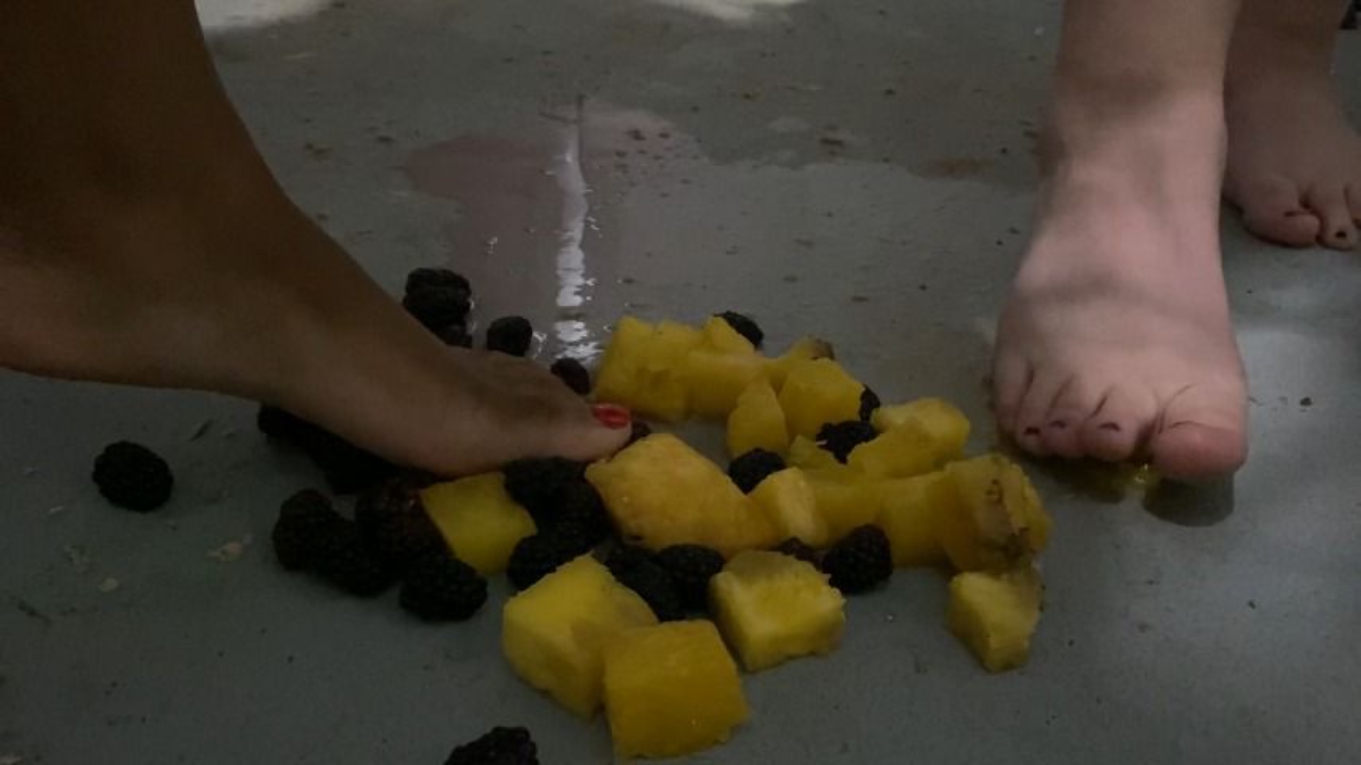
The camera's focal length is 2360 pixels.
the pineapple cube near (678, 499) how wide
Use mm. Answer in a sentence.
To fit around the pineapple cube near (678, 499), the fingers should spread 30mm.
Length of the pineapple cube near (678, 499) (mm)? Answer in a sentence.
Physically, the pineapple cube near (678, 499) is about 58mm in length.
